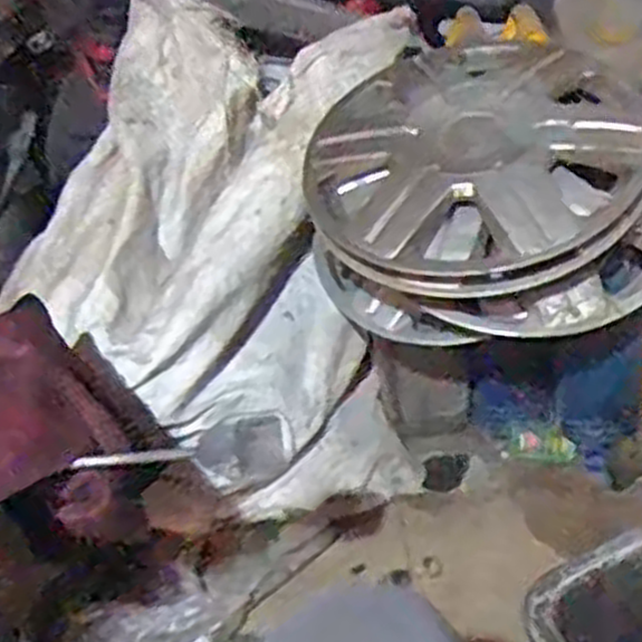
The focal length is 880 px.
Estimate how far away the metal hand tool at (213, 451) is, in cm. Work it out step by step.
Opposite edges: (67, 469), (282, 426)
Real size across the view ≈ 15.5 cm
Apparent size = √((282 − 67)² + (469 − 426)²) = 219 px
Depth = focal length × real size / apparent size = 880 × 15.5 / 219 = 62.3 cm
